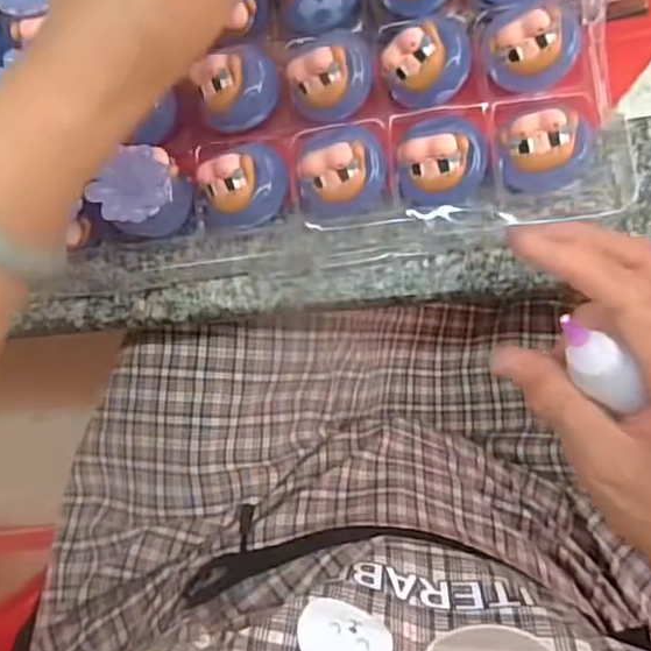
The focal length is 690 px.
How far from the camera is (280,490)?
42.0cm

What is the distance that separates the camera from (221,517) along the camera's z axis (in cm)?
40.8

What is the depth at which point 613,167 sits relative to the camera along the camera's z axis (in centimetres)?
34.9

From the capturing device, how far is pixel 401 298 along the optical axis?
0.350 metres

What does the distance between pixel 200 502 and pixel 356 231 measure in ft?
0.619

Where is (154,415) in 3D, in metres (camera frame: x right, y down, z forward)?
(-0.105, 0.054, 0.419)

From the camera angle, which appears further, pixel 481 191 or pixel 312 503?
pixel 312 503

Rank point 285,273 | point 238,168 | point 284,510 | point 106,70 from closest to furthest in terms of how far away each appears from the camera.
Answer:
point 106,70
point 238,168
point 285,273
point 284,510

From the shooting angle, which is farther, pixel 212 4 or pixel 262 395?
pixel 262 395

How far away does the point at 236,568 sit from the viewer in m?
0.386

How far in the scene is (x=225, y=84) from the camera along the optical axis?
309mm

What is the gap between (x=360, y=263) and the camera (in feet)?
1.149

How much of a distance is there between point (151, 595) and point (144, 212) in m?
0.221

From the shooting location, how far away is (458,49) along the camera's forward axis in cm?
31.3

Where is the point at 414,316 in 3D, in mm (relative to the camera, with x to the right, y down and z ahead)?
(69, -9, 566)

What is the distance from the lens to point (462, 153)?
0.311 m

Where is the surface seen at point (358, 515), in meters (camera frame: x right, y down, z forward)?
(0.017, 0.105, 0.403)

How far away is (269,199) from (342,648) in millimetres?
186

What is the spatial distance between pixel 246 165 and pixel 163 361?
16.0 centimetres

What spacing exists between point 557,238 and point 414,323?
302 millimetres

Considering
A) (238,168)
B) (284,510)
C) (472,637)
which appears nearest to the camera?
(472,637)

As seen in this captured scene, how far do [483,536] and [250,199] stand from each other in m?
0.237

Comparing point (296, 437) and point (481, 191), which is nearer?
point (481, 191)
